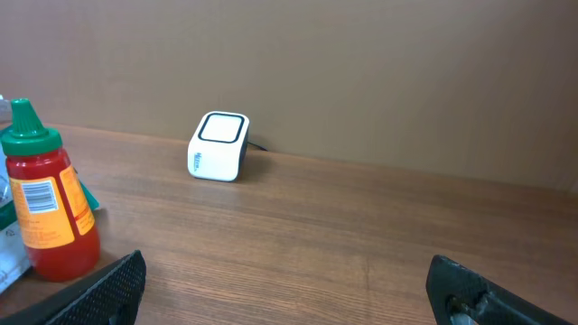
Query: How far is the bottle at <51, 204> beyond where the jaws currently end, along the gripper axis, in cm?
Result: 14.7 cm
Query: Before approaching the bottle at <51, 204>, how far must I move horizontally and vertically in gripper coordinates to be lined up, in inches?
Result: Left by 8.3 in, down by 2.8 in
